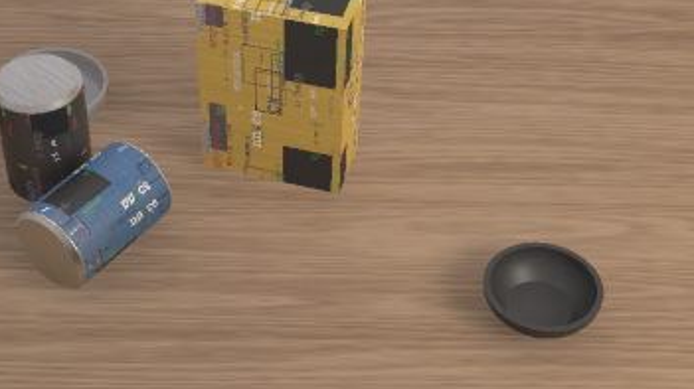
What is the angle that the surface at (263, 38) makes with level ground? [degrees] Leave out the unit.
90
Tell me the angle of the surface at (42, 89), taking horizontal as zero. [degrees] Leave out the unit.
0
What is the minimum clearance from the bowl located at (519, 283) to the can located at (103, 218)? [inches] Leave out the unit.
10.2
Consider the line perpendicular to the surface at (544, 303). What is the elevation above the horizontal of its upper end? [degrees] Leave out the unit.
90
